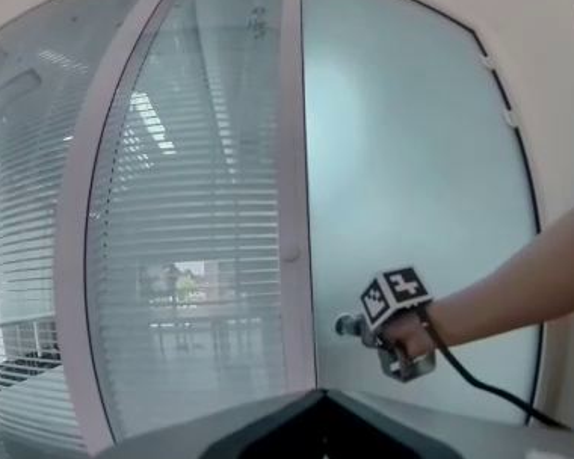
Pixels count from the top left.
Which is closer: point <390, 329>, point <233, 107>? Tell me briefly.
Point <390, 329>, by the look of it.
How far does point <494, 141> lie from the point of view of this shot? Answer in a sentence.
The depth is 59.8 centimetres.
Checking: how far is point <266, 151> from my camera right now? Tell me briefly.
Depth: 44.7 centimetres.
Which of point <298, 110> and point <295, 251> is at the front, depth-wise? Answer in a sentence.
I'd say point <295, 251>.
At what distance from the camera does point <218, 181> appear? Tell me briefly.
Depth: 42.6 centimetres.
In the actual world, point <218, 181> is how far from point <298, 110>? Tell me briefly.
approx 22.2 centimetres
